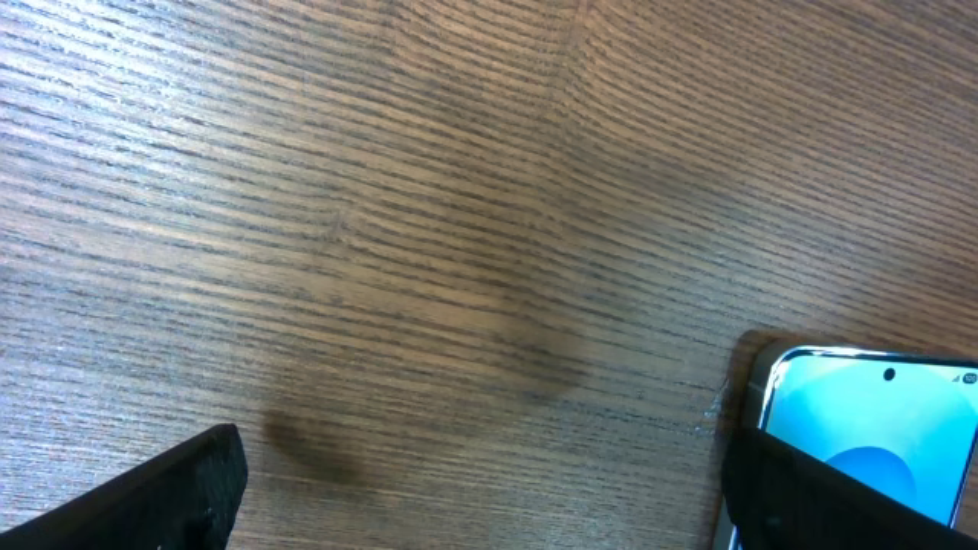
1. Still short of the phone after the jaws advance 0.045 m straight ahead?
No.
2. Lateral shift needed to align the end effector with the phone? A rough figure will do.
0.10 m to the right.
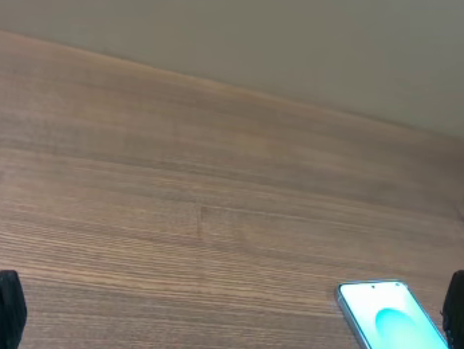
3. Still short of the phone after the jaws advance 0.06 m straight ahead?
Yes.
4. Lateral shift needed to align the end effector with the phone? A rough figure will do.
0.12 m to the right.
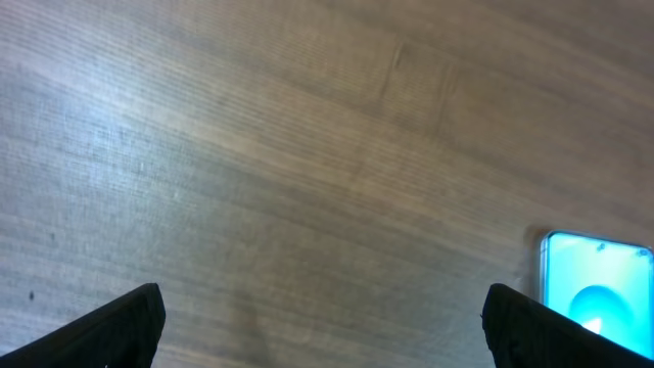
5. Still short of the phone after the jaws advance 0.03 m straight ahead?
Yes.
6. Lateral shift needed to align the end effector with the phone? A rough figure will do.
0.15 m to the right.
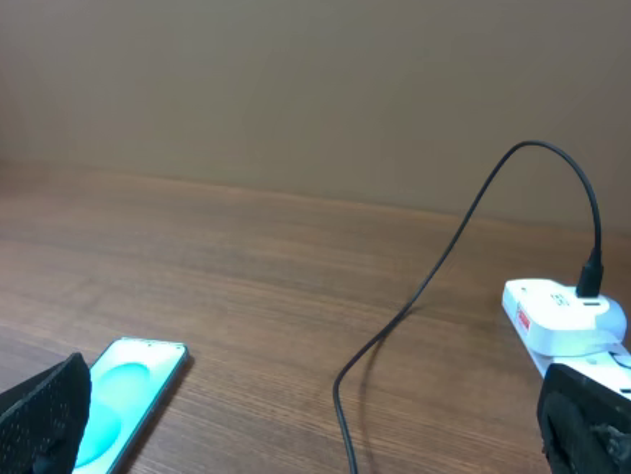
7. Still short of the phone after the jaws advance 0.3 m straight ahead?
No.
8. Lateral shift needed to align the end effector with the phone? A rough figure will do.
0.14 m to the left.
